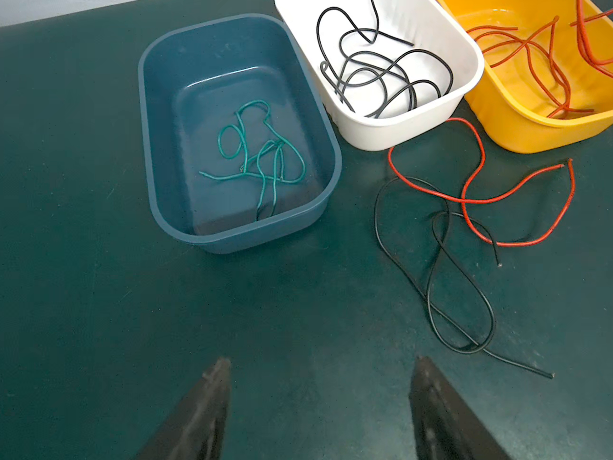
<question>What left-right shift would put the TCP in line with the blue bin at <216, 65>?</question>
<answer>It's 11.6 cm left.</answer>
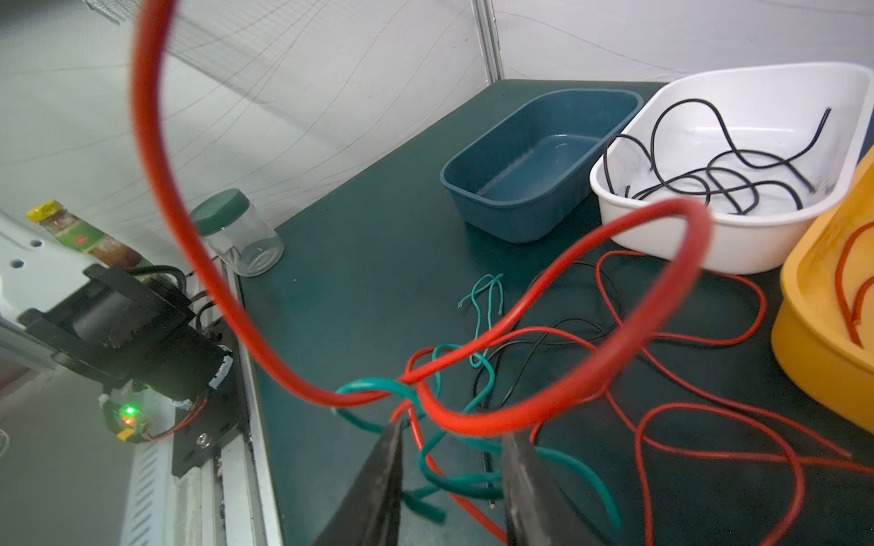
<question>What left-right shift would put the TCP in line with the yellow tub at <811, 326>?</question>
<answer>It's 18.3 cm right.</answer>
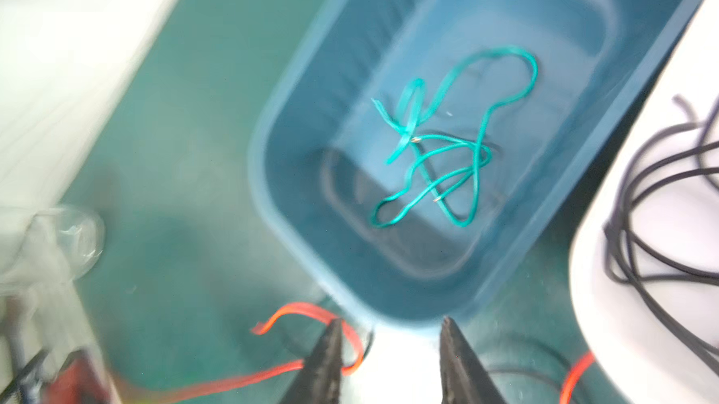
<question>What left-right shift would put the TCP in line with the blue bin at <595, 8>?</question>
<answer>It's 13.4 cm right.</answer>
